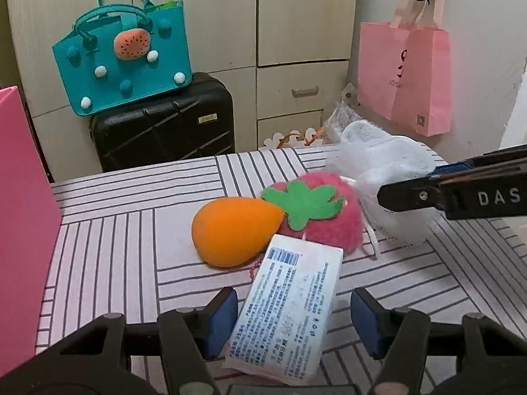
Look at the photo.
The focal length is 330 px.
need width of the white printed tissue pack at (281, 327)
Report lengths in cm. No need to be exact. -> Roughly 4 centimeters
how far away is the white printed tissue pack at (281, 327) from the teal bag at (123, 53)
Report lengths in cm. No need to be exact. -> Roughly 67 centimeters
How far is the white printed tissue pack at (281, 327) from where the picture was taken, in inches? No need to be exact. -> Roughly 6 inches
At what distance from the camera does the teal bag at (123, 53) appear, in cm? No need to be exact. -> Roughly 57 centimeters
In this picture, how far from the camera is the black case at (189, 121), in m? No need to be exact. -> Roughly 0.74 meters
